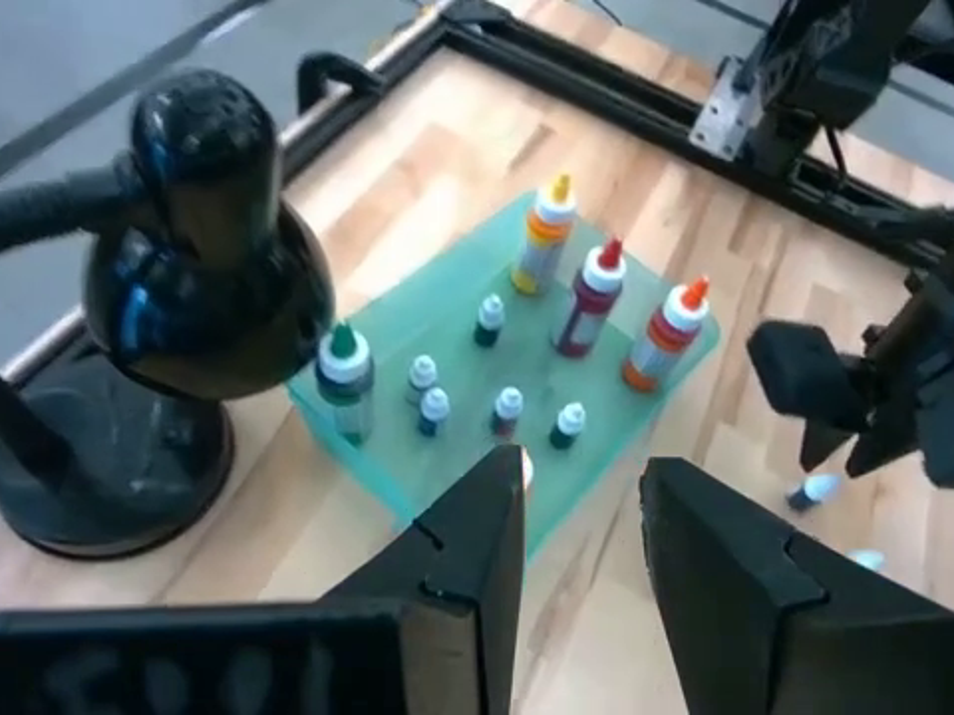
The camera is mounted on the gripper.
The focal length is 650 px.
**In order to align with the green tray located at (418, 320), should the arm translate left or right?**
left

**The black round-based stand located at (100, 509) — left of the gripper or not? Write 1 for yes and 0 for no.**
1

**What's the range from the camera to the black round-based stand in centimeters?**
roughly 36 cm

